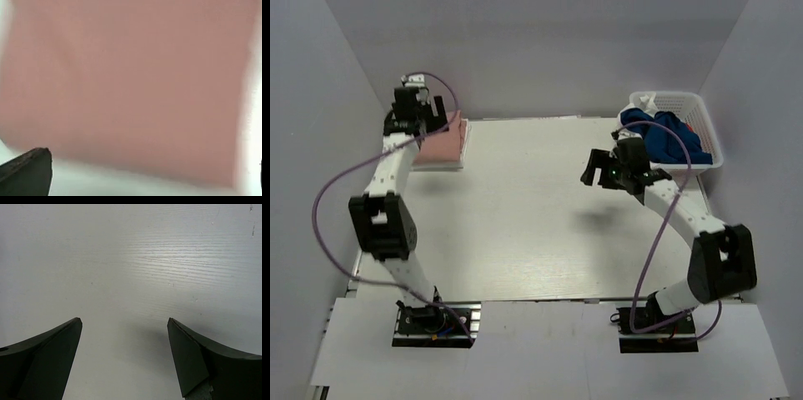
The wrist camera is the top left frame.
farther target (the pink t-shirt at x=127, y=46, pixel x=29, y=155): pink t-shirt at x=127, y=46
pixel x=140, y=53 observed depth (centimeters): 35.3
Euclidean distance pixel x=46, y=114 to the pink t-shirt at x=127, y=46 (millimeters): 98
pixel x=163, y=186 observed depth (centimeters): 34.4
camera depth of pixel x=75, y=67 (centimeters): 36.0
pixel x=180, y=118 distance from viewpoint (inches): 13.1
